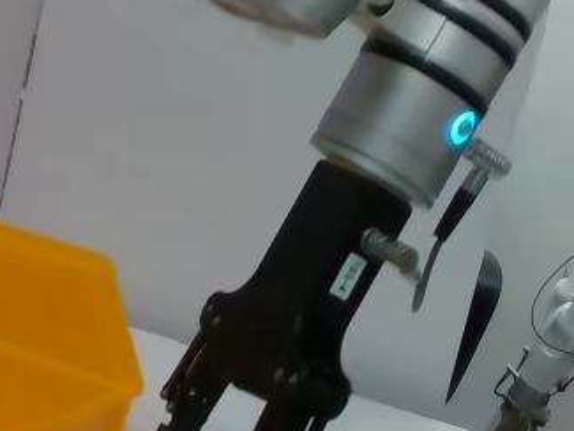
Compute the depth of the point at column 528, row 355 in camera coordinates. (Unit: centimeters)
196.8 cm.
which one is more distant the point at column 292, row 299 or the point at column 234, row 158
The point at column 234, row 158.
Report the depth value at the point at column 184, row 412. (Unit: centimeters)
49.7 cm.
